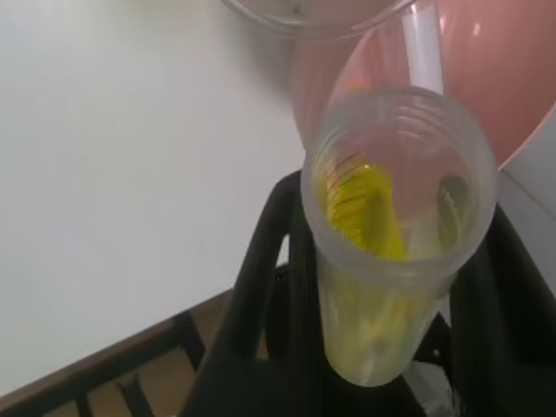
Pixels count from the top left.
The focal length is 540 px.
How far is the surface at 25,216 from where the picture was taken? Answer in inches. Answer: 10.2 inches, roughly.
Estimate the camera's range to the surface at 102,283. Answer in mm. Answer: Maybe 315 millimetres.
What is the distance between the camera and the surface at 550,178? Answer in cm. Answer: 39.2 centimetres, roughly.
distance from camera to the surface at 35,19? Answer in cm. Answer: 20.3 centimetres.
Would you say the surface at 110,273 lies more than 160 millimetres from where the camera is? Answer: yes
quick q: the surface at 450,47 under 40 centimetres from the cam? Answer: yes
